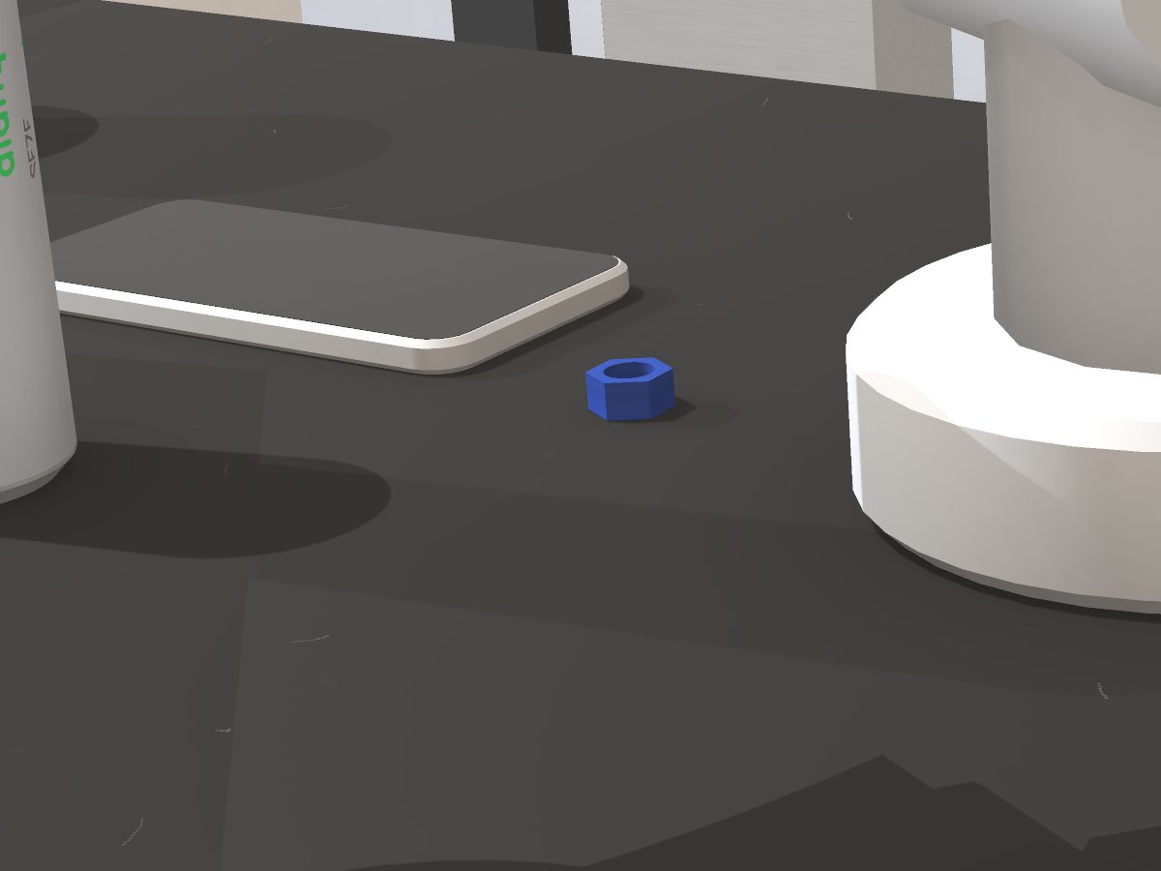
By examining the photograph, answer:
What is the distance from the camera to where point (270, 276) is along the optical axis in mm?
760

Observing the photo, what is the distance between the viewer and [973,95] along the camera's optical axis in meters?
4.079

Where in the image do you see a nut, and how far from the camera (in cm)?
[630,389], 66.2 cm

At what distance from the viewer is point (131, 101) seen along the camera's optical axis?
99.1 centimetres

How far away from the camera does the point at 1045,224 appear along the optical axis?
1.851 feet

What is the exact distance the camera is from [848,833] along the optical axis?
0.476 metres

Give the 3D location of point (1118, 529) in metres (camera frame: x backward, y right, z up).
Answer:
(-0.539, 0.091, -0.016)

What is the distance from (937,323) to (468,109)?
0.371 meters

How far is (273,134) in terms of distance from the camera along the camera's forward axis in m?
0.935

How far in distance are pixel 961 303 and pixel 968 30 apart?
5.3 centimetres

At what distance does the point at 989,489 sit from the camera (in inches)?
21.71

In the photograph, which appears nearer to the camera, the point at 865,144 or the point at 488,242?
the point at 488,242

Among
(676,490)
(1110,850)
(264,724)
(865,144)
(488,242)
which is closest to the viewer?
(1110,850)

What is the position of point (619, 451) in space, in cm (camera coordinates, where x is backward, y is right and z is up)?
(-64.6, 0.8, -0.3)

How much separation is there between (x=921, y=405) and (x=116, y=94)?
1.633 ft

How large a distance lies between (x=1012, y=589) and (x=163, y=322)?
264 millimetres

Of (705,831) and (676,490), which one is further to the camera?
(676,490)

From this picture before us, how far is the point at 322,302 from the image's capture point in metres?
0.735
